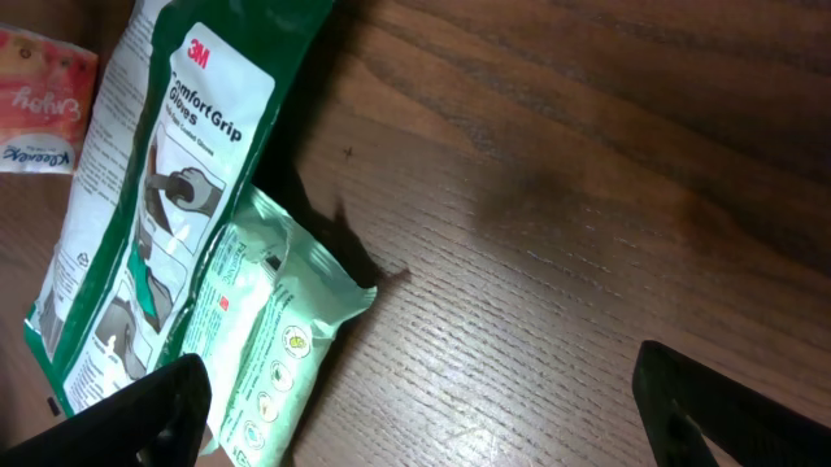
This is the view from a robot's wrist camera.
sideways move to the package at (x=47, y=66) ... 19cm to the left
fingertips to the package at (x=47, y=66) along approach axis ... 16cm
